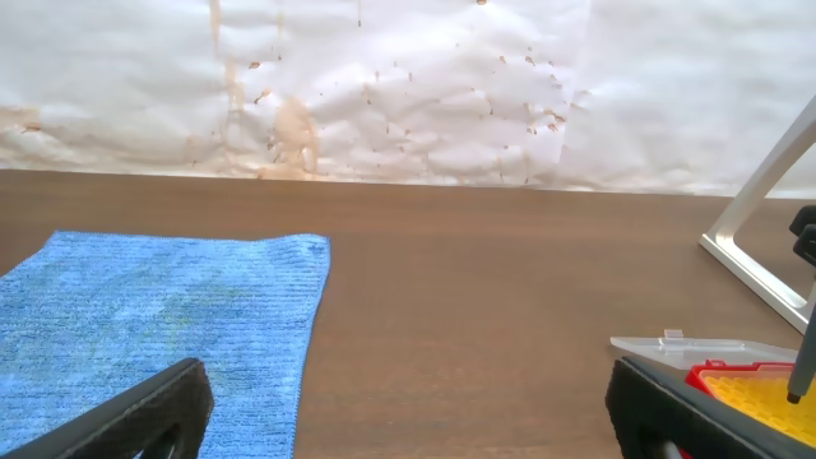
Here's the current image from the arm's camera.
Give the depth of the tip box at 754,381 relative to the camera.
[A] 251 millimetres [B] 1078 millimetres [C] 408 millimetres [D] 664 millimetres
A
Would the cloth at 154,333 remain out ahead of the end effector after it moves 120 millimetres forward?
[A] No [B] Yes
B
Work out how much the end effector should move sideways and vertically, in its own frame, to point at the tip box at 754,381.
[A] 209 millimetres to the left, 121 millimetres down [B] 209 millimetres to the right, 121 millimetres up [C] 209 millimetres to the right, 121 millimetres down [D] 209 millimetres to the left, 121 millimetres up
C
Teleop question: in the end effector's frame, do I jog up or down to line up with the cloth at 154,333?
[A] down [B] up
A
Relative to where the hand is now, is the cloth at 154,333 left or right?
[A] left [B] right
A
